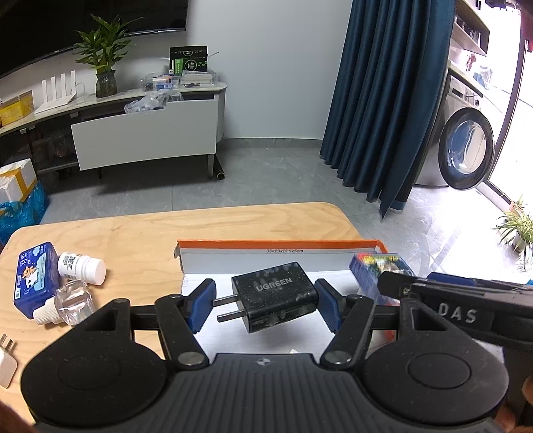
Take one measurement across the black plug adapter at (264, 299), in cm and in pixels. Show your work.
Real size: about 3.5 cm
Edge pixels: (257, 270), (272, 326)
Size in pixels = sqrt((272 - 257)^2 + (326 - 270)^2) = 58 px
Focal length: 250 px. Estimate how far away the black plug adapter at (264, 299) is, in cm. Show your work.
Depth = focal length * real size / size in pixels = 250 * 3.5 / 58 = 15.1 cm
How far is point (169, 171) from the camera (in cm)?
120.4
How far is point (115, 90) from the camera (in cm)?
84.9
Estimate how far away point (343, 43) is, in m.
1.154
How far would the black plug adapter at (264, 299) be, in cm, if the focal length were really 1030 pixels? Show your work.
Depth = focal length * real size / size in pixels = 1030 * 3.5 / 58 = 62.2 cm
